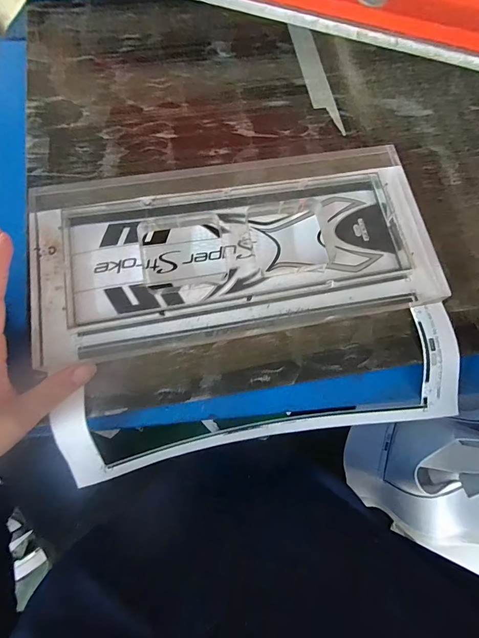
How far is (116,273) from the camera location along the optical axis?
0.266 metres

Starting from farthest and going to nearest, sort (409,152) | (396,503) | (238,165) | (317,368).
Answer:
(396,503) > (409,152) > (238,165) > (317,368)

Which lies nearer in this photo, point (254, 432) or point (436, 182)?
point (254, 432)

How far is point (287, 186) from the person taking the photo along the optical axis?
29.2 centimetres

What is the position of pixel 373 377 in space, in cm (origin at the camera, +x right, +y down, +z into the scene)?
(11.8, 5.1, 29.3)

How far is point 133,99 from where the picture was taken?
1.094ft

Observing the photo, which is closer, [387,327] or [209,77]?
[387,327]

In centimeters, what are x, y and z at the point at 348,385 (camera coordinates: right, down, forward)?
(9.6, 5.8, 29.5)

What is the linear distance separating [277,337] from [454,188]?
0.761 feet

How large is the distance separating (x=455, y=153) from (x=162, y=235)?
30.1 centimetres

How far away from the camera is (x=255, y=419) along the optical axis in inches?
11.40

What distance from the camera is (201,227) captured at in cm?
29.4

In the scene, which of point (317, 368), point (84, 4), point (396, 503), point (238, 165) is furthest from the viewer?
point (396, 503)

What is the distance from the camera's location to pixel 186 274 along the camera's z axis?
28.0cm

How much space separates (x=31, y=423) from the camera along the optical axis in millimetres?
233

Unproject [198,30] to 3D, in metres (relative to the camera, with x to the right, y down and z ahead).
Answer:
(-0.044, -0.315, 0.365)

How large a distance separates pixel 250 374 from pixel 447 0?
0.375 meters

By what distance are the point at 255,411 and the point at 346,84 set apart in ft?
1.146

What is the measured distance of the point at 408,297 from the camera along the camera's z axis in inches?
10.90

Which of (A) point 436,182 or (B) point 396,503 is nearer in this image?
(A) point 436,182

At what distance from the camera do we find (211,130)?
0.330m

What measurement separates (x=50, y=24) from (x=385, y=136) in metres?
0.367

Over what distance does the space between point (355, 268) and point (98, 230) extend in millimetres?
217
